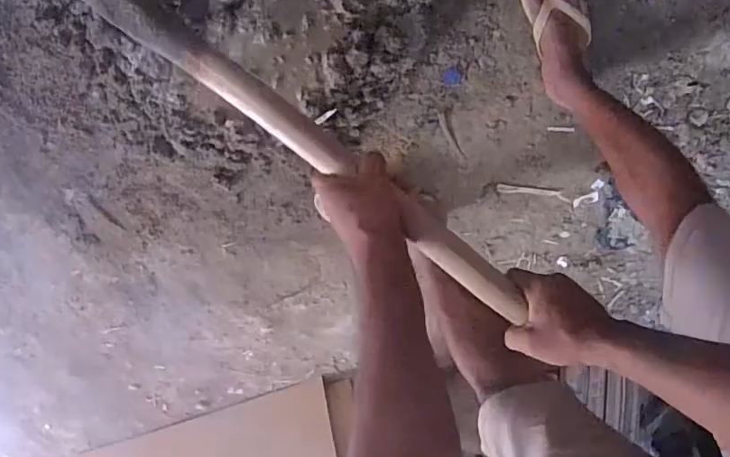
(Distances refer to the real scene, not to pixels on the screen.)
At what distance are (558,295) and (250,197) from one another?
2.162 feet

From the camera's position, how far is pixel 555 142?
3.400 ft

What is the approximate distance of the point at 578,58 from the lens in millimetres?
817

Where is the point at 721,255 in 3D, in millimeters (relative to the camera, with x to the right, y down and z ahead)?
(387, 32, 517)

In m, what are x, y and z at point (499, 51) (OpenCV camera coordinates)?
(0.228, -0.307, 0.905)

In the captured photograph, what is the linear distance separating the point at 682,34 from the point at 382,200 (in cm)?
76.8

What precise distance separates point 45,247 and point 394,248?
89.4 centimetres

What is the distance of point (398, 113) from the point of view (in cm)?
96.6

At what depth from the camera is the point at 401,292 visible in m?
0.46

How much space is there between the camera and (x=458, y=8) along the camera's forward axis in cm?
85.4

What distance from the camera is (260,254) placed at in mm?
1095

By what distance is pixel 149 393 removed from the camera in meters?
1.30

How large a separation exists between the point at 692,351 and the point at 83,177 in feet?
3.31

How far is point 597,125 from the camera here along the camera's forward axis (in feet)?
2.48

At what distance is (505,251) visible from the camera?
1.20 metres

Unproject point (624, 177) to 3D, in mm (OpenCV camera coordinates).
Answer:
(355, -70, 702)
